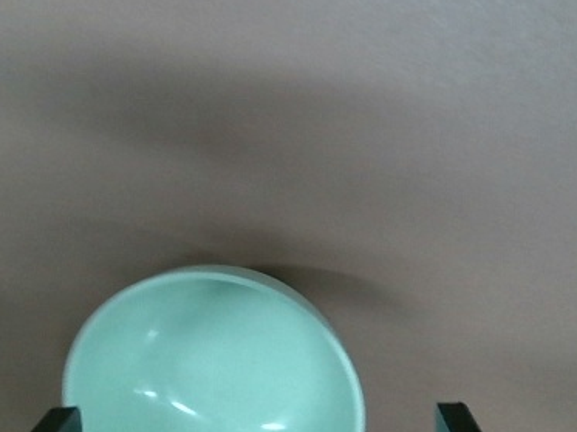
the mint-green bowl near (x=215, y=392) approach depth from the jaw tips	14.6 centimetres
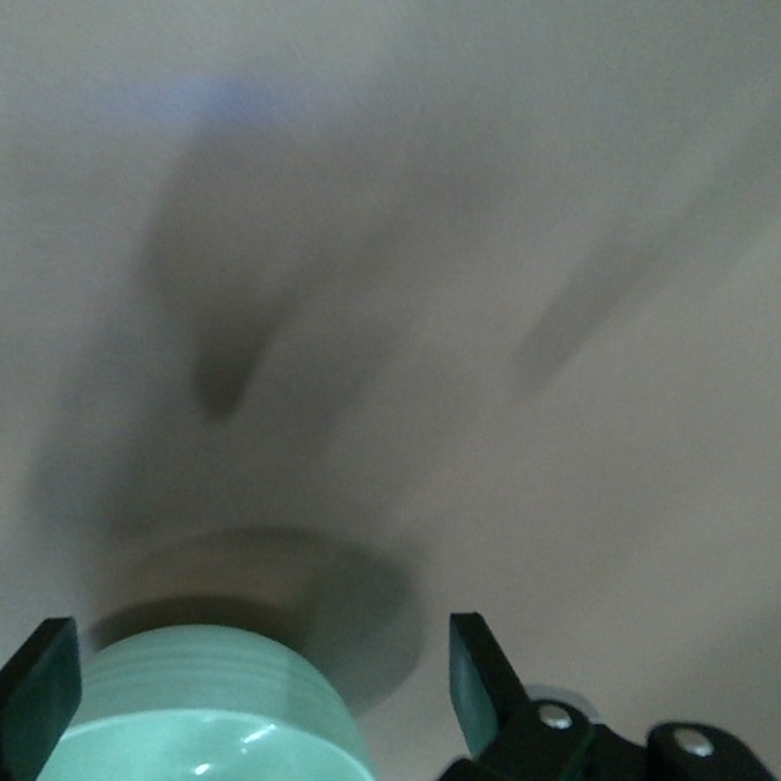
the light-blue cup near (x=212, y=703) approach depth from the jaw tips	2.2 centimetres
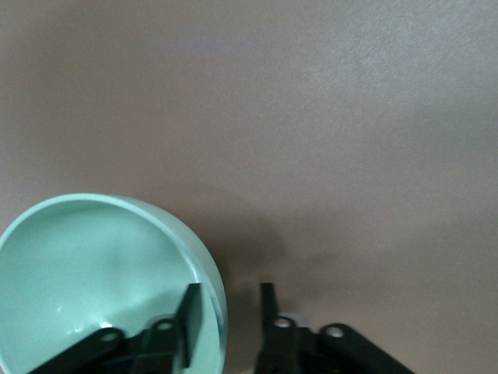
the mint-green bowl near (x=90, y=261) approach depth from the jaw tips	2.0 centimetres
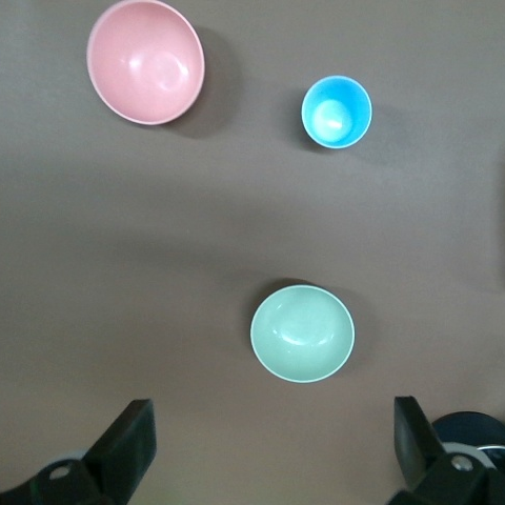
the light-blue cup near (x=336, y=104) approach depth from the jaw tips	37.0 centimetres
